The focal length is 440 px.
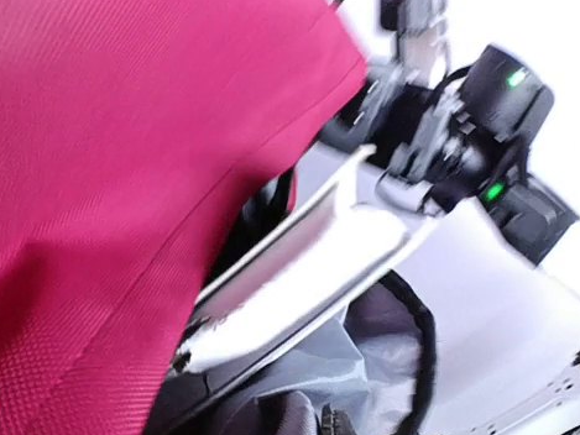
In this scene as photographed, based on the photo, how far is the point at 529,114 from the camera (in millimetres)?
302

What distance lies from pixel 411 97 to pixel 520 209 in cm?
14.1

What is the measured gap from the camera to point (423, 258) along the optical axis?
2.184ft

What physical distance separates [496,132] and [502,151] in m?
0.016

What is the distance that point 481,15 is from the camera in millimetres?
558

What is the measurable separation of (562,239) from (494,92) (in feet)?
0.447

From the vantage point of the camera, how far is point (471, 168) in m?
0.324

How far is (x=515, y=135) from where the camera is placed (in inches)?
12.13

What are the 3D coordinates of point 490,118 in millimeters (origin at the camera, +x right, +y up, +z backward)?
(155, 77, -308)

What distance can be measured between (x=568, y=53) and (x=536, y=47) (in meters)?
0.056

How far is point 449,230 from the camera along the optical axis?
64.7 cm

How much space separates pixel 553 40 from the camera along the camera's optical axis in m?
0.542

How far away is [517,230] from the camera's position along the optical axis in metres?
0.320

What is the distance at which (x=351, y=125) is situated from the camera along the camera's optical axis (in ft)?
0.822

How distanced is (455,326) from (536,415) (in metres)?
0.294

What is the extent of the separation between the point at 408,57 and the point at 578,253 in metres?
0.224

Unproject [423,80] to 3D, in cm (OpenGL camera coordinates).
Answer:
(8.8, 9.1, -27.1)

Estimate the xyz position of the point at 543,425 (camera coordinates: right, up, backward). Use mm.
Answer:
(282, -236, -395)
